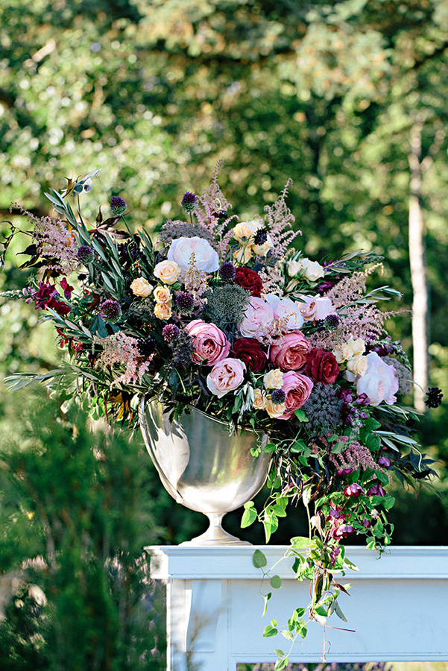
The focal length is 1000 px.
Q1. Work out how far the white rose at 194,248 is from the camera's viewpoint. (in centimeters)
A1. 180.6 cm.

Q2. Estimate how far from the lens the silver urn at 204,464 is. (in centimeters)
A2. 178.3 cm.

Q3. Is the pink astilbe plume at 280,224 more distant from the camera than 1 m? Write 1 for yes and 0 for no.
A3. 1

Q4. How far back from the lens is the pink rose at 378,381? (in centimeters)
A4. 182.1 cm.

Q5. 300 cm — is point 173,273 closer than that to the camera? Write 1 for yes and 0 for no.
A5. 1

